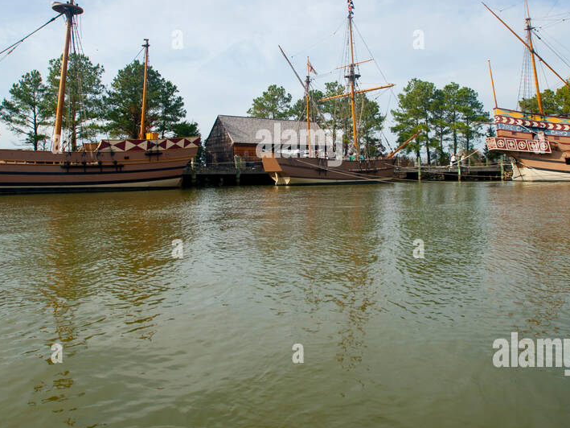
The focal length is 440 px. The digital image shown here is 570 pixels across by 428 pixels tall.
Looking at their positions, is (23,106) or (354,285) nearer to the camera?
(354,285)

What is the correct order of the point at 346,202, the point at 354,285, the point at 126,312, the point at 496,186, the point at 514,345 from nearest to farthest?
the point at 514,345 < the point at 126,312 < the point at 354,285 < the point at 346,202 < the point at 496,186

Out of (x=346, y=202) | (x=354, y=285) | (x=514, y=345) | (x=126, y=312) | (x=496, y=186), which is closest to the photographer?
(x=514, y=345)

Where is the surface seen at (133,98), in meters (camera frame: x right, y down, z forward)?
(-17.36, -13.41, 50.58)

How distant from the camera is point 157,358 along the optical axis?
5.25 meters

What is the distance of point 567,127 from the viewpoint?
145 ft

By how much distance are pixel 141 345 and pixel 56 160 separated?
123ft

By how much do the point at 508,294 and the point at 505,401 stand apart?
11.7 feet

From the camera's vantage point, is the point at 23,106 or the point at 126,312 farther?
the point at 23,106

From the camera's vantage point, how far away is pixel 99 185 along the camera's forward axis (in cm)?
4059

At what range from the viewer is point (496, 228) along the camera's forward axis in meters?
14.2

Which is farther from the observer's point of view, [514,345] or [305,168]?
[305,168]

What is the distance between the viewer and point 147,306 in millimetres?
7179

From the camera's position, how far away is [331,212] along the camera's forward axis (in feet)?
68.1

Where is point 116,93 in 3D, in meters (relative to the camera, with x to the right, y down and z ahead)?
(-19.28, -13.88, 50.30)

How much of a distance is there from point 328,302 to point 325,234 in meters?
7.10

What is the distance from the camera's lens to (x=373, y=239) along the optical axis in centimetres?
1301

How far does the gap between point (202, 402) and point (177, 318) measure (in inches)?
97.5

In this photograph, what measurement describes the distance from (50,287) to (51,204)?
2152 centimetres

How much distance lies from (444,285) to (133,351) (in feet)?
17.4

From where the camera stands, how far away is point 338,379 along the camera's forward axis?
181 inches

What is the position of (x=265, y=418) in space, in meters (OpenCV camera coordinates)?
(-0.16, 1.75, 3.94)

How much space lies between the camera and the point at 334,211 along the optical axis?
70.7 feet
